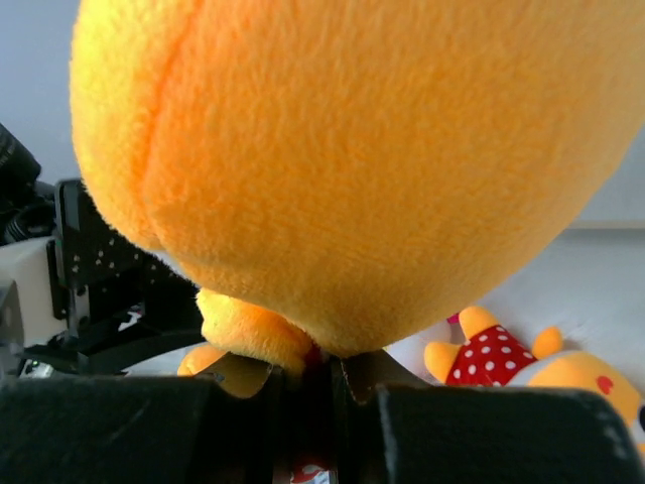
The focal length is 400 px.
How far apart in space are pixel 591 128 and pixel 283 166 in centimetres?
5.5

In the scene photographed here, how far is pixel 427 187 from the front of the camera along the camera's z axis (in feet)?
0.225

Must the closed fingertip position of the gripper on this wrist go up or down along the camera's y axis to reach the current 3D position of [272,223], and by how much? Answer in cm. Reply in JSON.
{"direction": "up", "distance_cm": 2.4}

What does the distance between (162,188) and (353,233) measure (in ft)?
0.111

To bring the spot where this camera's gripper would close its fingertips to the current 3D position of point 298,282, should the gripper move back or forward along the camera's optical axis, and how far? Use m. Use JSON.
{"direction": "back", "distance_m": 0.070}

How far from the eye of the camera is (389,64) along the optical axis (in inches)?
2.28

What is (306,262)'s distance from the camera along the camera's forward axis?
75mm

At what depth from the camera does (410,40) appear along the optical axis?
0.187 feet

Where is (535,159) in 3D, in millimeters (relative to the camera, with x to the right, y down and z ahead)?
(38, -15, 69)

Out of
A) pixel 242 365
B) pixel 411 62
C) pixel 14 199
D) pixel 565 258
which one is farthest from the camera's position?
pixel 565 258

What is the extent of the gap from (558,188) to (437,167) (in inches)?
1.04

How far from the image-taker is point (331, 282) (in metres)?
0.079

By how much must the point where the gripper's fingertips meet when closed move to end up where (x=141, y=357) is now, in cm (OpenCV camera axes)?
(-11.1, 5.1, 10.0)

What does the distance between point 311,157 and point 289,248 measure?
18 mm

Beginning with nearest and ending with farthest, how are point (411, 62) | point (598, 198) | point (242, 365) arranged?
point (411, 62) < point (242, 365) < point (598, 198)

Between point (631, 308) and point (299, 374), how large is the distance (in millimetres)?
427

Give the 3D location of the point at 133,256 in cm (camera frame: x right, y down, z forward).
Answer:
(-11.7, 0.7, 24.3)

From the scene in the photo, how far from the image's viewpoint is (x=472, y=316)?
0.439 meters

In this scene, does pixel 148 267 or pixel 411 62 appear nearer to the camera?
pixel 411 62

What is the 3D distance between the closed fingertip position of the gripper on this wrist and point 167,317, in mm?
158

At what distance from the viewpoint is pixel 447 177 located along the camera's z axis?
0.068 metres

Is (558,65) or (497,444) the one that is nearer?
(497,444)

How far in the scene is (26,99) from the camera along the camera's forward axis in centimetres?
77.1

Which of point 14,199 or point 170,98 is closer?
point 170,98

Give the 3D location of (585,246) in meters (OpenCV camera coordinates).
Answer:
(0.291, 0.001, 0.433)

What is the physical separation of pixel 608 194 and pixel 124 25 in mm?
441

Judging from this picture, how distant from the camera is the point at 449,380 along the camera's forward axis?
411mm
